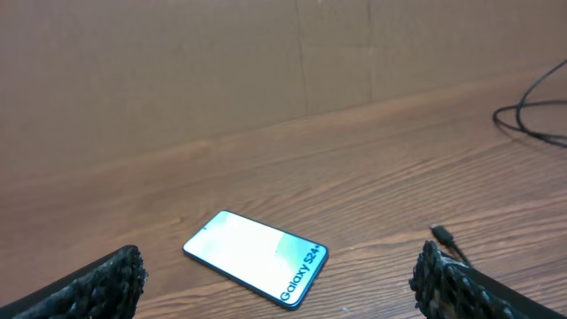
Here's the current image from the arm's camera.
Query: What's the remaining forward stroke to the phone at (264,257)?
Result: Projected onto the approach axis, the distance from the fingertips to the phone at (264,257) comes to 0.155 m.
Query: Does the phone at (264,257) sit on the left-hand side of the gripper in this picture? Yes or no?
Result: Yes.
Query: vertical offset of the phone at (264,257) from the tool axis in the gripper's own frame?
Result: For the arm to point straight at the phone at (264,257), its up/down shift in the gripper's own frame is 0.152 m down.
